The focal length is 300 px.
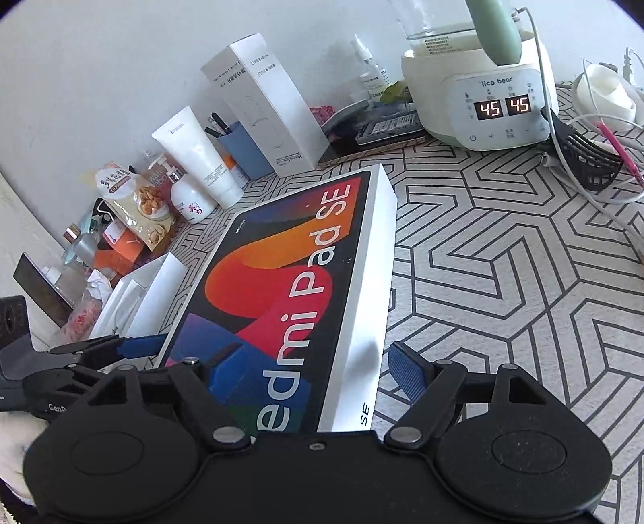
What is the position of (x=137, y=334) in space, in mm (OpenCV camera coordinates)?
(-212, 64, 305)

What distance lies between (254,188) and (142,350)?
0.330 m

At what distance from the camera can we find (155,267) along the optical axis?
0.407 meters

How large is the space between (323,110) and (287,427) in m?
0.454

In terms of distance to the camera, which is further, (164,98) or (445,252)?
(164,98)

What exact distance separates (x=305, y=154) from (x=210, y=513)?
410 millimetres

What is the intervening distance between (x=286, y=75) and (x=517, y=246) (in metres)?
0.363

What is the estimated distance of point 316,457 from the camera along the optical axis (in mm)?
51

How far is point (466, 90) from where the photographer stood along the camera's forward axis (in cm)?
18.9

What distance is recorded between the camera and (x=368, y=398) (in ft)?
0.460

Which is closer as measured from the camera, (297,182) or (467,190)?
(467,190)

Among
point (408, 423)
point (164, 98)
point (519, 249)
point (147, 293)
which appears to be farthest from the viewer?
point (164, 98)

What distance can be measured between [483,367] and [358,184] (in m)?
0.165

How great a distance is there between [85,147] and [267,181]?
0.580 m

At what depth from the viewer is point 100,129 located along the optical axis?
0.522 m

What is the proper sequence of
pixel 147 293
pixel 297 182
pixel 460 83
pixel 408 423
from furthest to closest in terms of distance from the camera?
1. pixel 297 182
2. pixel 147 293
3. pixel 460 83
4. pixel 408 423

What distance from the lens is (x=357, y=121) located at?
0.397m

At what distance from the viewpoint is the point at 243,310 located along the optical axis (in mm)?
204

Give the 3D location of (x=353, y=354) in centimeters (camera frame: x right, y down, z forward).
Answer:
(1.8, 3.6, 14.2)

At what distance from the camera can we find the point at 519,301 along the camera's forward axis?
14.7cm

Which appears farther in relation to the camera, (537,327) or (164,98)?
(164,98)

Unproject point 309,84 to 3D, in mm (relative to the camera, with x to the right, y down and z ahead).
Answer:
(-11, -312, 406)

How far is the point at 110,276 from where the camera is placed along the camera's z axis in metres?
0.559
